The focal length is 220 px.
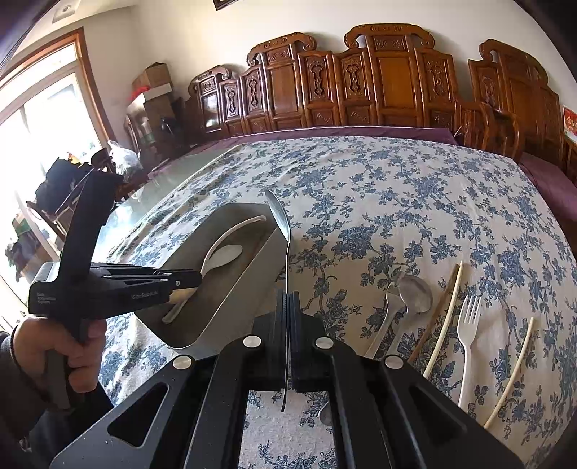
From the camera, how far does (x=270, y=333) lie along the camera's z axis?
87mm

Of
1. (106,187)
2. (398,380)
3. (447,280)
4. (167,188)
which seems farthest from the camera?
(167,188)

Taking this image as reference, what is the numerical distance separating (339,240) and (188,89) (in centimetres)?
211.1

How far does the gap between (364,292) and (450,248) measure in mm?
136

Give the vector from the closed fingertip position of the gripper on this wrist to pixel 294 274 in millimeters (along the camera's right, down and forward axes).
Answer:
(8, 0, 135)

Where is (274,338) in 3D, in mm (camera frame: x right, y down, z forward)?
(-5, 38, 83)

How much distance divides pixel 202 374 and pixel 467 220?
0.364m

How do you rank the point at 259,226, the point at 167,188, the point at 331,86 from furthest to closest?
the point at 331,86, the point at 167,188, the point at 259,226

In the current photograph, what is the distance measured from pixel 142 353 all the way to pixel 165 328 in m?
0.049

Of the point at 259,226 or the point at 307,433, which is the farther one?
the point at 259,226

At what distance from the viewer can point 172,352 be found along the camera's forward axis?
0.697 feet

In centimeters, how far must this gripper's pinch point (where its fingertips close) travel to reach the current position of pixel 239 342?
5.5

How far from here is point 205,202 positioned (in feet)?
1.565

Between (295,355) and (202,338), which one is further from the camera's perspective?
(202,338)

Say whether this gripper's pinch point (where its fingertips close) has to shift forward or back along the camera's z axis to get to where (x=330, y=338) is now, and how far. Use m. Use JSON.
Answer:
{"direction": "back", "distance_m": 0.047}

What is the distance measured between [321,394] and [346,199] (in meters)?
0.291

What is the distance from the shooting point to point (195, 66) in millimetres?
1360

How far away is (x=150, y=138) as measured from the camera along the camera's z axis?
1557mm

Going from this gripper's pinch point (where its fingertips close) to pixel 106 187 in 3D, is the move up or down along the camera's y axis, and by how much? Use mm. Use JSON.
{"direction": "up", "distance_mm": 76}

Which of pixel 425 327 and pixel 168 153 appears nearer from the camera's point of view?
pixel 425 327

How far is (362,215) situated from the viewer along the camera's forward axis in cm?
31.5

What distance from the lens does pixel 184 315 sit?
0.250 meters

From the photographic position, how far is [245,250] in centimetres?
31.4

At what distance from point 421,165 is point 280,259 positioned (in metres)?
0.372

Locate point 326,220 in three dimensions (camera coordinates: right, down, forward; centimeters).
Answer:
(5.8, -3.4, 32.6)

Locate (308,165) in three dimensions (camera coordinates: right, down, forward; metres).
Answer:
(0.049, -0.180, 0.492)

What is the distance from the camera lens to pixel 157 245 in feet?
1.297
